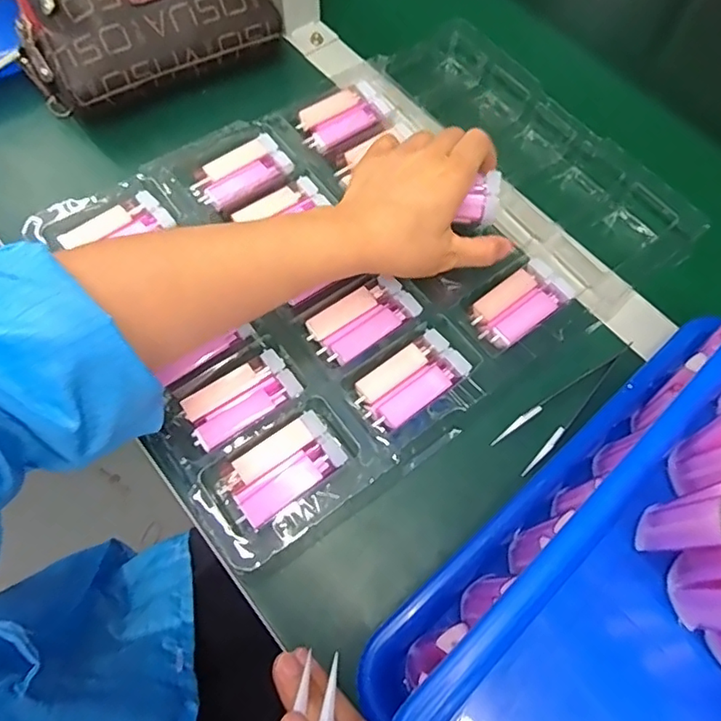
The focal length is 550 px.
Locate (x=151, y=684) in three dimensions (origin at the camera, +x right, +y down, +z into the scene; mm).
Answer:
(-117, 181, 309)

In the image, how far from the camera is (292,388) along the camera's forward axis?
346mm

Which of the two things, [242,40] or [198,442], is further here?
[242,40]

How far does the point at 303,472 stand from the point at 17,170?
0.37m

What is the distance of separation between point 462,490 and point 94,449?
0.21 meters

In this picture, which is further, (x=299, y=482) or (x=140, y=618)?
(x=140, y=618)

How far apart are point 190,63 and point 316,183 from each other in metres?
0.14

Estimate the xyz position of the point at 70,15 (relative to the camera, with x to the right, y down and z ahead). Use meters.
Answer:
(-0.212, -0.252, 0.412)

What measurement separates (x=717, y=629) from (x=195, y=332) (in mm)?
275

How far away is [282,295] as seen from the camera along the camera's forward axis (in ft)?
1.03

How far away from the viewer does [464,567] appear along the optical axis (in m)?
0.29

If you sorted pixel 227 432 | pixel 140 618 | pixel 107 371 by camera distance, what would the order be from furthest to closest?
1. pixel 140 618
2. pixel 227 432
3. pixel 107 371

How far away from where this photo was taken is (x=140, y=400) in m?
0.28

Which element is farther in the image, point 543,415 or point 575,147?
point 575,147

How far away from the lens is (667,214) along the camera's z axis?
0.41 meters

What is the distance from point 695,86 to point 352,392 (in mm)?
1349

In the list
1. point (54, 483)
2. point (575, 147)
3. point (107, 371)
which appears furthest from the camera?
point (54, 483)

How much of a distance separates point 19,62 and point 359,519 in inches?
17.10

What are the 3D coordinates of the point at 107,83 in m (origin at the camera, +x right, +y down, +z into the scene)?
(-0.191, -0.209, 0.424)

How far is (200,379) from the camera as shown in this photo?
0.35 metres

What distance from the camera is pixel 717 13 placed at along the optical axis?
1152 mm

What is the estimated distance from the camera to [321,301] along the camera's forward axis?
14.80 inches

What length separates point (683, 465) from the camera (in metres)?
0.25
